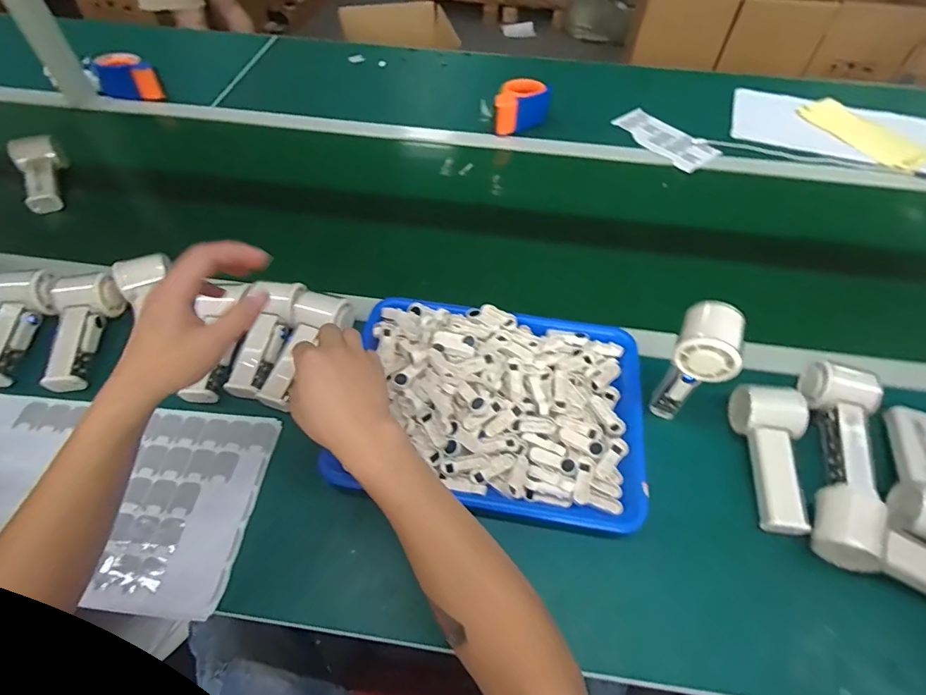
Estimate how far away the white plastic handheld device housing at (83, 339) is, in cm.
59.0
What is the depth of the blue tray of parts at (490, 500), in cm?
54.1
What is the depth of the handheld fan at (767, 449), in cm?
50.5
